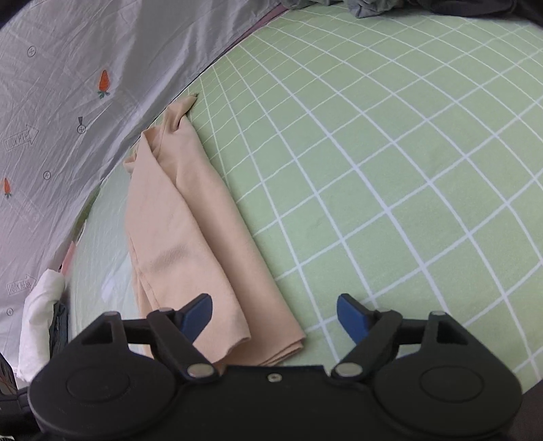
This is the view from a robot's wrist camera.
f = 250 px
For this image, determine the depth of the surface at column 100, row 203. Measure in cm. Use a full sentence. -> The camera sees the surface at column 100, row 203 at a depth of 55.6 cm.
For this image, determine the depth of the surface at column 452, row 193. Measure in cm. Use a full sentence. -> From the lens, the surface at column 452, row 193 is about 14.8 cm away.
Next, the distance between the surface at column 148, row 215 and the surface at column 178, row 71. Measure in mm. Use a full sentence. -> Taking depth into account, the surface at column 148, row 215 and the surface at column 178, row 71 are 398 mm apart.
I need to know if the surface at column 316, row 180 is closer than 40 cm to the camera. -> yep
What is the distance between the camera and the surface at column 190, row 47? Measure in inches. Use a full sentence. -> From the viewpoint of this photo, the surface at column 190, row 47 is 17.2 in away.
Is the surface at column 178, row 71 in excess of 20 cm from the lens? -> yep
